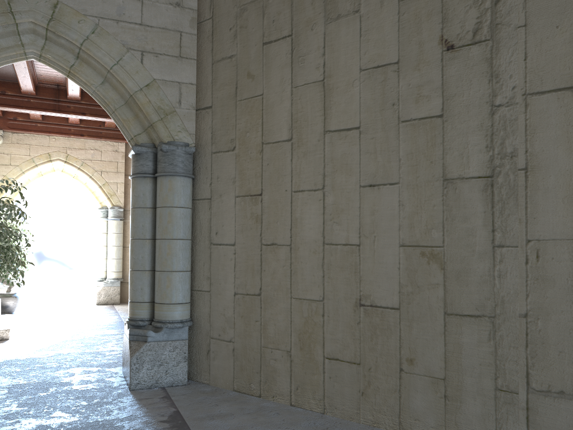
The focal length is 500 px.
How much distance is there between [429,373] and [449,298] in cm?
41

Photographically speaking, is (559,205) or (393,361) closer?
(559,205)

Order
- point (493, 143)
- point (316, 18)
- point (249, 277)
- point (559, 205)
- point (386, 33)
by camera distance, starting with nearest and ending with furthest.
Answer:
point (559, 205), point (493, 143), point (386, 33), point (316, 18), point (249, 277)

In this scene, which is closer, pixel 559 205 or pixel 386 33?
pixel 559 205

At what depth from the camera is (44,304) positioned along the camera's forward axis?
8.75 metres

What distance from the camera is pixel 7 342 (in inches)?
202

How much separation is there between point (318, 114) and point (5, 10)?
2.15 metres

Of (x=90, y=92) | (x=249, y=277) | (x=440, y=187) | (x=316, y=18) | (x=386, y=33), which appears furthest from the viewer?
(x=90, y=92)

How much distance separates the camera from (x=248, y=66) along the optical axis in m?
3.45

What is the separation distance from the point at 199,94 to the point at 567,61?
2.48 meters

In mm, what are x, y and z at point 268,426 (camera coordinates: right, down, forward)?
(-101, 1048, 2753)

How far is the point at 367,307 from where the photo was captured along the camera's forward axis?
9.23 feet

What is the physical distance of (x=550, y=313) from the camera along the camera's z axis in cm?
223

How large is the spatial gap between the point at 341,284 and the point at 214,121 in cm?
160

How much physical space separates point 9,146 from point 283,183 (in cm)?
698

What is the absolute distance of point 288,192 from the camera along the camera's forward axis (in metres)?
3.20

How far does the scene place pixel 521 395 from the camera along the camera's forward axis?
2300mm

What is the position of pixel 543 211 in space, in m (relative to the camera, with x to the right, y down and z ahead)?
(1.17, -0.12, 2.27)

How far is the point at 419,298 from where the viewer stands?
262 cm

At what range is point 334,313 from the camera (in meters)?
2.95

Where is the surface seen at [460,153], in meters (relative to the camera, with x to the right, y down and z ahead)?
(0.88, -0.43, 2.51)

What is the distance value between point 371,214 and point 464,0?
46.8 inches

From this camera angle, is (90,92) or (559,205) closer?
(559,205)
